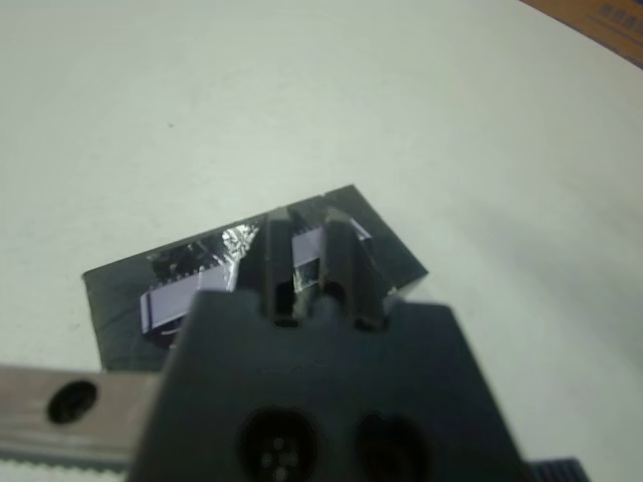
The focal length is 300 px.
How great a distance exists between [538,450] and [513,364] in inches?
1.19

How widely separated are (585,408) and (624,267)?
0.336 ft

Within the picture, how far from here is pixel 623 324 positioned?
140mm

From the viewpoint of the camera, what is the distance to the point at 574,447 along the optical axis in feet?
0.342

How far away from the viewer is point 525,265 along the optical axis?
0.154 m

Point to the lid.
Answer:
(201,282)

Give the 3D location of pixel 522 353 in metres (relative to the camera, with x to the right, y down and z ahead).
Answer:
(0.092, 0.047, 0.124)

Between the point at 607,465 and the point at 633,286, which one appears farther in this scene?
the point at 633,286

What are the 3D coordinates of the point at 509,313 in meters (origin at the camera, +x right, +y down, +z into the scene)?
(0.094, 0.033, 0.135)

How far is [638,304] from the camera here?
14.9 centimetres

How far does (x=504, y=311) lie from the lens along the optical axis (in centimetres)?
13.5

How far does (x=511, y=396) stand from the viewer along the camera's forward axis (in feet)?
0.369

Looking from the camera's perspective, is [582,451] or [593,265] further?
[593,265]

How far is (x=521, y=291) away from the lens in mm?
143

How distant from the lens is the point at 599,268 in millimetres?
161

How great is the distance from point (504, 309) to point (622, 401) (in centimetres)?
5.7
